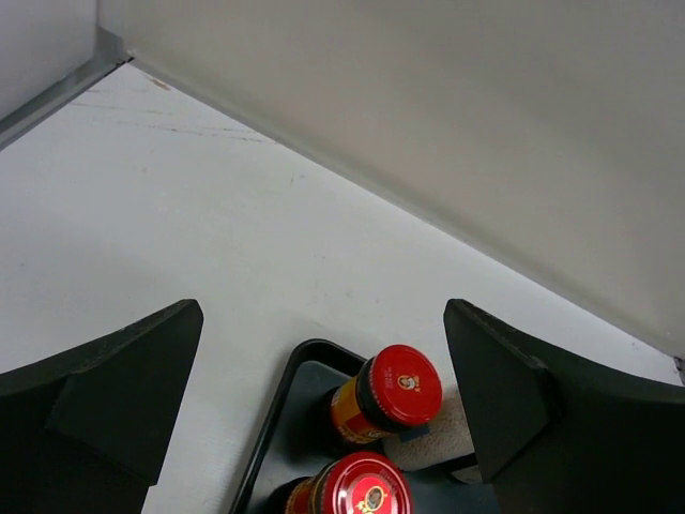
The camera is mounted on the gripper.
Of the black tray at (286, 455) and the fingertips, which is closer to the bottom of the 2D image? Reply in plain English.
The black tray at (286, 455) is nearer the bottom of the 2D image than the fingertips.
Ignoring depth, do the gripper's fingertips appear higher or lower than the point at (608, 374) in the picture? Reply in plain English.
In the picture, the gripper's fingertips appear higher than the point at (608, 374).
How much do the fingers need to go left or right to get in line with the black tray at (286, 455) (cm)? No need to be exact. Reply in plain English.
The left/right displacement of the black tray at (286, 455) relative to the tool tip is 4cm left.
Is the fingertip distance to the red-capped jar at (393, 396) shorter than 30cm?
Yes
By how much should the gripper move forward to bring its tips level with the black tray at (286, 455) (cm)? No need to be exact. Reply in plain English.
Only counting the approach direction, the black tray at (286, 455) is forward of the fingertip plane by 3cm.
